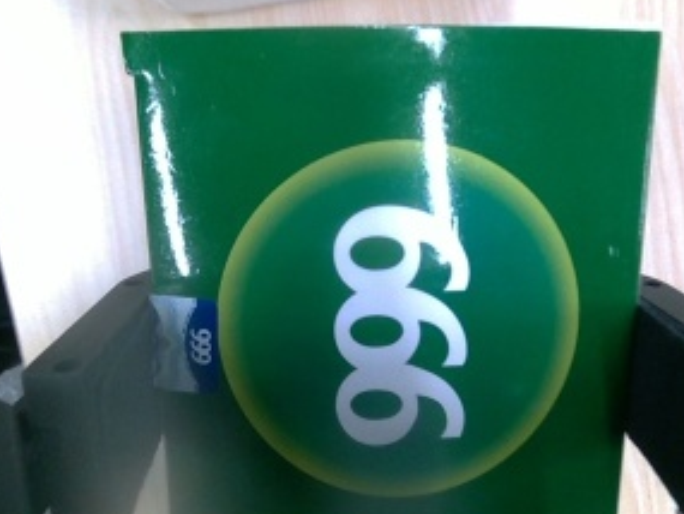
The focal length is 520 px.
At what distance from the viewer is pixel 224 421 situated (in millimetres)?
85

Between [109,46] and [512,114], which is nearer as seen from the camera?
[512,114]

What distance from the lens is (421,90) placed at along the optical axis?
7.4 centimetres

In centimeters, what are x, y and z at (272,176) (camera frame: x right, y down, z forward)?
(-1.0, -1.2, 7.7)

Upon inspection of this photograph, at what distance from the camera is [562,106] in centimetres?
7.4

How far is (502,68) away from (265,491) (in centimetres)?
7.6

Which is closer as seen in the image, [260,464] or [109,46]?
[260,464]

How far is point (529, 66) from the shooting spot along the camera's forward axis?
2.87 inches

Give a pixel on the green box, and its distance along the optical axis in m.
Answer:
(397, 287), 0.079 m

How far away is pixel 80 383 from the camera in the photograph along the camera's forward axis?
0.064 m

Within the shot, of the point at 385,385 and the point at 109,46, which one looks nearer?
the point at 385,385

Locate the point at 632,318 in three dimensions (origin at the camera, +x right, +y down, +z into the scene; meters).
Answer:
(0.045, 0.010, 0.081)

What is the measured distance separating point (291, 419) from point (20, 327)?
0.657 feet

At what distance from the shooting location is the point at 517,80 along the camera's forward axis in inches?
2.89

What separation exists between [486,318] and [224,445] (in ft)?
0.155

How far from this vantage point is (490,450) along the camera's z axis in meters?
0.084

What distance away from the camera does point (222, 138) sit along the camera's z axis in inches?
3.00
